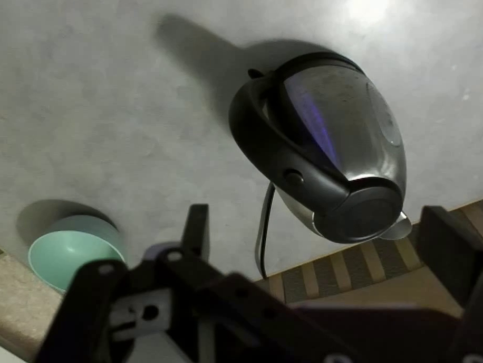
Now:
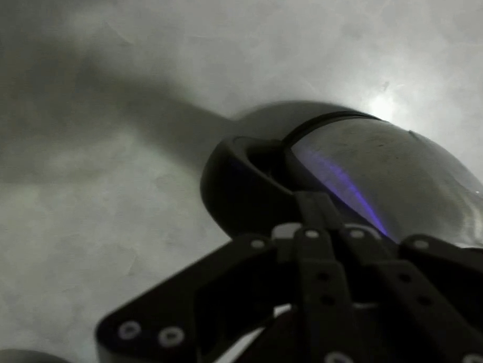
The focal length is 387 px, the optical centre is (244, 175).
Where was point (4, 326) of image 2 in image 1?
[50, 183]
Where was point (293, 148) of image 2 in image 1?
[285, 83]
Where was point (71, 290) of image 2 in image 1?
[104, 162]
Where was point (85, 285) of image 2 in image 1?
[115, 160]
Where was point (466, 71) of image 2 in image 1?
[423, 34]
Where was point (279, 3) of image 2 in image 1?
out of view
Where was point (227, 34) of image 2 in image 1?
out of view
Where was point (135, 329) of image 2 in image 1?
on the gripper
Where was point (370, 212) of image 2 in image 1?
[331, 148]
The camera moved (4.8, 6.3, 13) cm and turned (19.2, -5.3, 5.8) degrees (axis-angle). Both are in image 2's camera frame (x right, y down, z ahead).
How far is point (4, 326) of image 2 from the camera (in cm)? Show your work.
In image 1: (50, 183)
Lens distortion: small
Corrected for the turn = (50, 183) rotated by (-19.2, 5.3, -5.8) degrees = (89, 335)
Parallax in x = 89 − 4 = 85 px
Pixels from centre = 89 − 244 = -155 px
Depth = (focal length × move right − pixels from centre × move ahead) ÷ parallax = (387 × 4.8 − (-155) × 13) ÷ 85 = (1857.6 − (-2015)) ÷ 85 = 3872.6 ÷ 85 = 45.6 cm
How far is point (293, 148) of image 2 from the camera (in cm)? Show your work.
In image 1: (285, 83)
Lens distortion: small
Corrected for the turn = (285, 83) rotated by (-19.2, 5.3, -5.8) degrees = (318, 209)
Parallax in y = 209 − 148 = 61 px
Pixels from centre = 209 − 175 = 34 px
Depth = (focal length × move down − pixels from centre × move ahead) ÷ parallax = (387 × 6.3 − 34 × 13) ÷ 61 = (2438.1 − 442) ÷ 61 = 1996.1 ÷ 61 = 32.7 cm
